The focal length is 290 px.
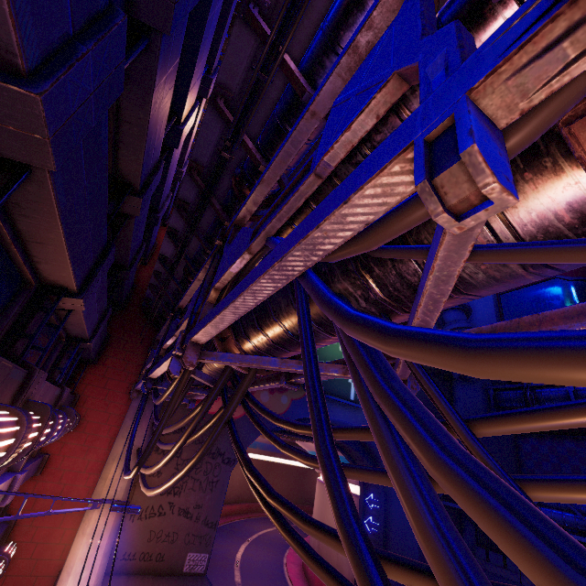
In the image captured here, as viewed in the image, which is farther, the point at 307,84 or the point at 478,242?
the point at 307,84

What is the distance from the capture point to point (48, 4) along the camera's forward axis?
2.12 meters

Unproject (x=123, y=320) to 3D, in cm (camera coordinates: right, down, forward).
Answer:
(-917, 146, 1581)

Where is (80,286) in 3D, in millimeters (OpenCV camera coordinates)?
(-4467, -144, 6148)

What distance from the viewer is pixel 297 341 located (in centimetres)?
368

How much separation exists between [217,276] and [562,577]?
4111mm

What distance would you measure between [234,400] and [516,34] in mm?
5192

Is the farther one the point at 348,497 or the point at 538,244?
the point at 348,497

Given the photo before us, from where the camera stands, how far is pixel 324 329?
3189 mm

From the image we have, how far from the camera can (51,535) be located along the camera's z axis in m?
11.9

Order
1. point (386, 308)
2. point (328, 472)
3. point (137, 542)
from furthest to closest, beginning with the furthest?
1. point (137, 542)
2. point (386, 308)
3. point (328, 472)

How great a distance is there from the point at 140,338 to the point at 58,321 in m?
8.55

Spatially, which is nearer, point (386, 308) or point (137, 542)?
point (386, 308)

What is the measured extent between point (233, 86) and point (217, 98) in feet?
1.18

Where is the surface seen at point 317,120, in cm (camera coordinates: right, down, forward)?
(27, -193, 327)

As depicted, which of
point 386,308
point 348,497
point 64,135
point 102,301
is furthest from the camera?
point 102,301

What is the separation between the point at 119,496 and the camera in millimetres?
10477

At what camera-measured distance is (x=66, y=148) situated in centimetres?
294

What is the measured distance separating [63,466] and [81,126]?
15565mm

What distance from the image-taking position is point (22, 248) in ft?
14.5

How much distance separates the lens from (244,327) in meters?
4.32

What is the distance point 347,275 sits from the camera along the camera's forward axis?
250cm

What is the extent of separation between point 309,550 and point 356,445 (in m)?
21.1
